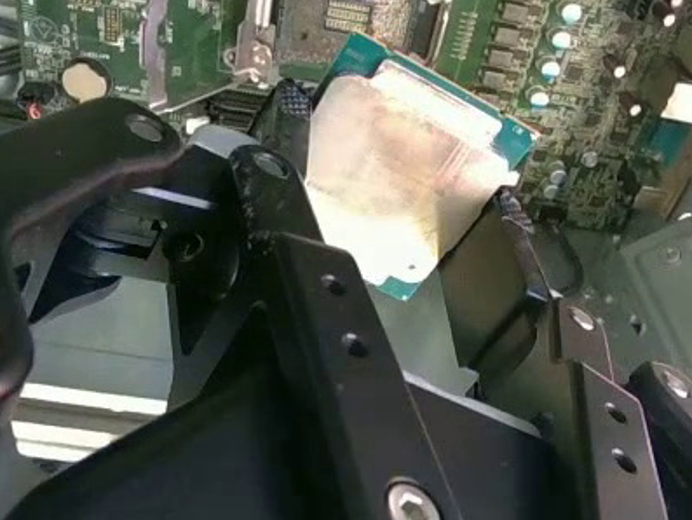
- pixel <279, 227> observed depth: 10 cm
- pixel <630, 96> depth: 31 cm
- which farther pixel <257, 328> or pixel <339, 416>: Pixel <257, 328>
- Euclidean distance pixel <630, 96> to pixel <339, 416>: 29 cm
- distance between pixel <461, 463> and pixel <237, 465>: 3 cm
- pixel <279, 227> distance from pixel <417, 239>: 6 cm
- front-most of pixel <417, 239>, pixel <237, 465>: Pixel <237, 465>
